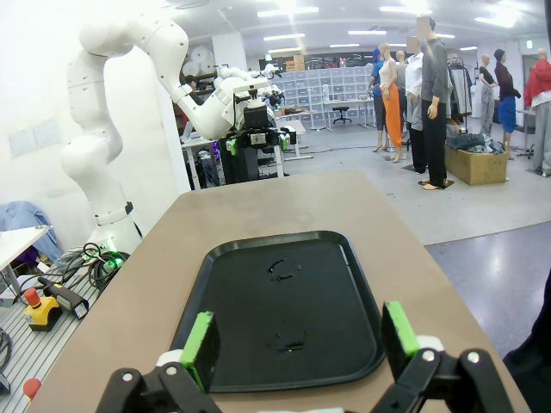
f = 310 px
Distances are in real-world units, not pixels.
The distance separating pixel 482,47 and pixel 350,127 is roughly 3.9 m.
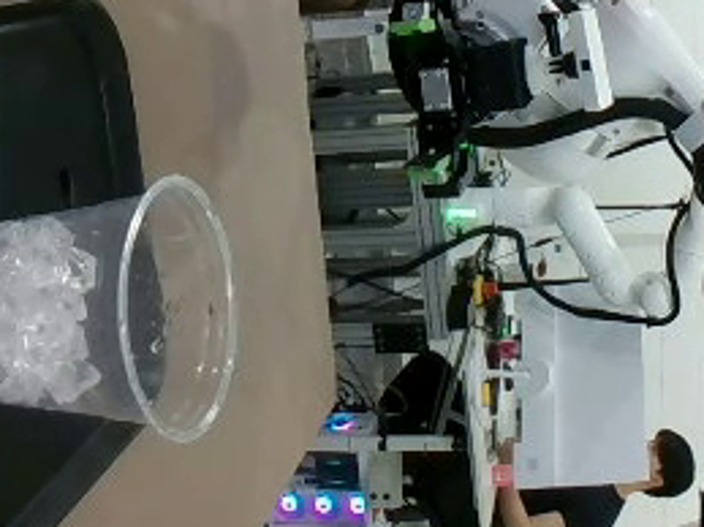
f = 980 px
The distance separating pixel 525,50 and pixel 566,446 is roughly 2.1 m.
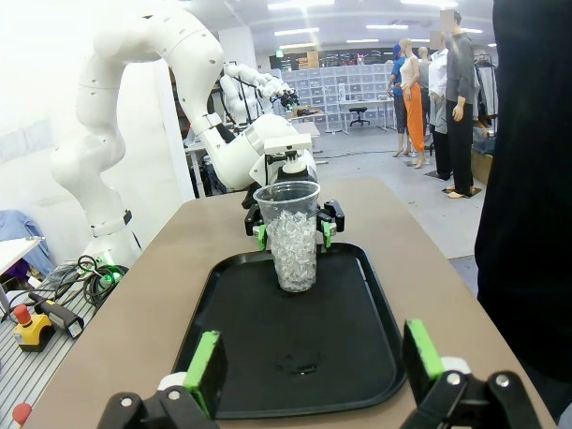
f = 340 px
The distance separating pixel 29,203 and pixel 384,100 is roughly 5.7 m.
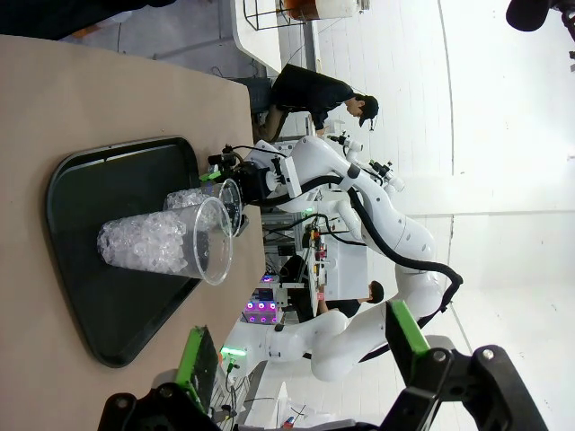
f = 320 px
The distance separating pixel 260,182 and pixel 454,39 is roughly 3.5 m.
